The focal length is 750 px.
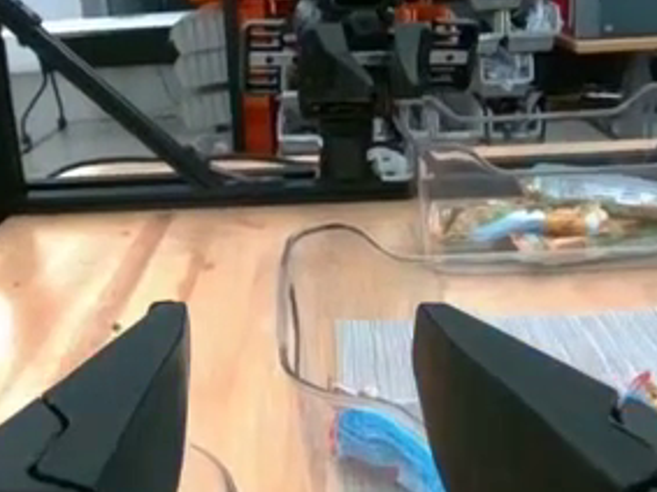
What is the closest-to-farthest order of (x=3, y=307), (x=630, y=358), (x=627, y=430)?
(x=627, y=430) < (x=630, y=358) < (x=3, y=307)

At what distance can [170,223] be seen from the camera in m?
0.702

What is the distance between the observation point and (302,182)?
740 millimetres

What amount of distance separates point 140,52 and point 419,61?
3276 mm

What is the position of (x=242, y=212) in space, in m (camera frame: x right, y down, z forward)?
(-0.085, -0.033, 0.722)

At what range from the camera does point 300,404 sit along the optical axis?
1.412 ft

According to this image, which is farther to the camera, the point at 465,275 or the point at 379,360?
the point at 465,275

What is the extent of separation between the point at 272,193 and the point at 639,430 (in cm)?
67.2

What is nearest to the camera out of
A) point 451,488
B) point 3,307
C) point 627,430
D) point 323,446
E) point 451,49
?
point 627,430

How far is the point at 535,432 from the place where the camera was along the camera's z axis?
77mm

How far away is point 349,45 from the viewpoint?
0.578 meters

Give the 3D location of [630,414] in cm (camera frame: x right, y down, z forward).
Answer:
(2.8, 1.6, 7.6)

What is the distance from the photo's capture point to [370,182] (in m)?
0.738

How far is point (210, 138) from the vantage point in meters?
2.740

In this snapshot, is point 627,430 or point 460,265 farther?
point 460,265

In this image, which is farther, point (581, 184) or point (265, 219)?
point (265, 219)

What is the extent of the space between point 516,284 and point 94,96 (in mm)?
427

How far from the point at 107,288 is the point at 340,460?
0.268 m

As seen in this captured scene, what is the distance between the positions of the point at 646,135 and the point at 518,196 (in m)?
0.293

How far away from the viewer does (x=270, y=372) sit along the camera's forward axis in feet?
1.515

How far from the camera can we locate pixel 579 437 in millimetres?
71

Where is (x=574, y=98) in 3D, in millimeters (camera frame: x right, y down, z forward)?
(734, -450, 2364)

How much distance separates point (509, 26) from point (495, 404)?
2.196 meters
